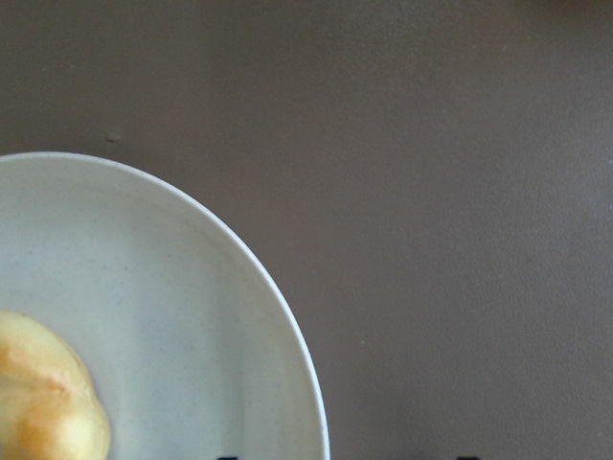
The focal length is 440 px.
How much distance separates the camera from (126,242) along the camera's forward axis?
0.563 ft

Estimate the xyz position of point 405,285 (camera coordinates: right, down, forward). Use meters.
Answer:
(0.037, 0.021, 0.165)

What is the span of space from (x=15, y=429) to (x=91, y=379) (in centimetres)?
2.8

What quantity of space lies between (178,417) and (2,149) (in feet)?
0.44

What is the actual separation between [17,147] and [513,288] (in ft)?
0.68

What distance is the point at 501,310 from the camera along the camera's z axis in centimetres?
16.1

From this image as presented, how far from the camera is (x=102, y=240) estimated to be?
17.2 centimetres

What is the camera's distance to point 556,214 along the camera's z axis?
0.16m

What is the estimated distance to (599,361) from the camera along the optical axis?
15.6 centimetres

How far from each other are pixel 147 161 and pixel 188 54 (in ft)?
0.16

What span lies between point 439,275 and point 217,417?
98 mm

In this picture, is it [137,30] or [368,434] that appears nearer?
[368,434]

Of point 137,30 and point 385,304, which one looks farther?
point 137,30

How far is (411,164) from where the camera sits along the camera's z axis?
16.9 cm

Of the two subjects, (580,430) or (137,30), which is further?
(137,30)

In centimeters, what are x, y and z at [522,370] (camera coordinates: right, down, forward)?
(7.7, 5.1, 15.8)

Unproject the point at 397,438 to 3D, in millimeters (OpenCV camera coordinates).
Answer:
(32, 76, 161)

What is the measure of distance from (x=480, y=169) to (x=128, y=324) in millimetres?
146

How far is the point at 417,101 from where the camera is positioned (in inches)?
6.71

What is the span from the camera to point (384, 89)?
6.79 inches

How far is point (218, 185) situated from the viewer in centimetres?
17.7
